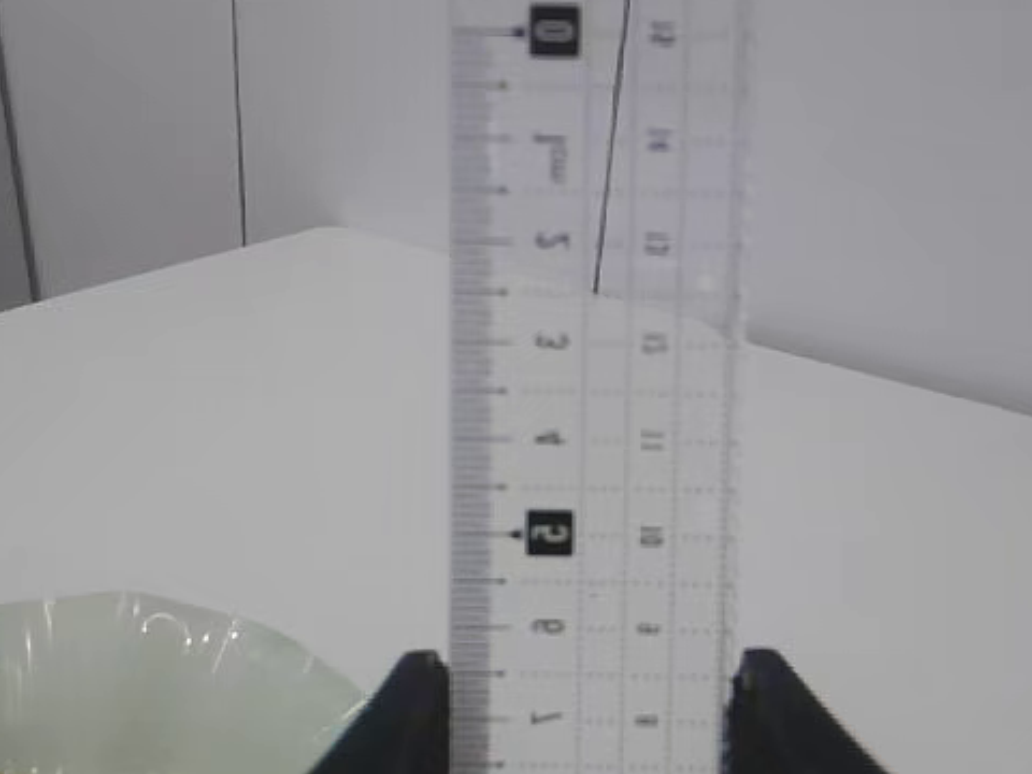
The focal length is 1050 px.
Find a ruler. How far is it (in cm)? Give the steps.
Pixel: (596, 97)
Edge pixels: (452, 500), (731, 501)
Span in pixels = √((731 − 452)² + (501 − 500)²) = 279 px
Physical span ≈ 3.0 cm
Depth = focal length × physical span / span in pixels = 1050 × 3.0 / 279 = 11.3 cm
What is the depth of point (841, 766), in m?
0.09
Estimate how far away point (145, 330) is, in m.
0.77
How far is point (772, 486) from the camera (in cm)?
64.2
